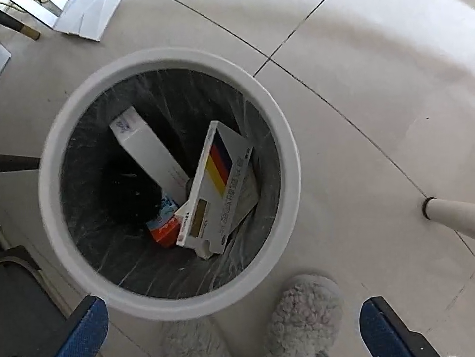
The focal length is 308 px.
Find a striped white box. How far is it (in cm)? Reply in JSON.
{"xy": [223, 183], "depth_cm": 33.3}
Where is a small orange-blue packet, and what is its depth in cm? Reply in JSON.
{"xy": [164, 230], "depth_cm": 37.7}
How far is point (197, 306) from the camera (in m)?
0.262
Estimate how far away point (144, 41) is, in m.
0.485
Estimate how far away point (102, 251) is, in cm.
31.0
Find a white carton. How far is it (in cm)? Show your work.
Position in the image: (149, 153)
Edge pixels: (141, 167), (165, 147)
Size in the image = √((165 − 141)² + (167 − 147)²) = 31 px
Actual size ≈ 3.4 cm
Distance from the camera = focal length × actual size ÷ size in the image = 308 × 3.4 ÷ 31 = 33.8 cm
